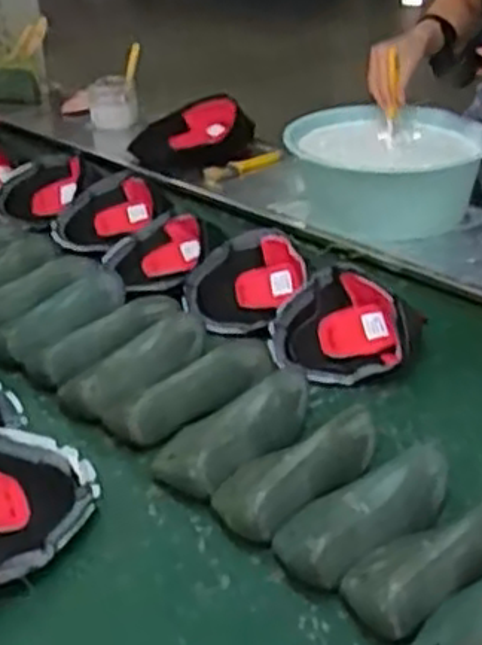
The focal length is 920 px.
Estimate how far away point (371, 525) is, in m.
0.759
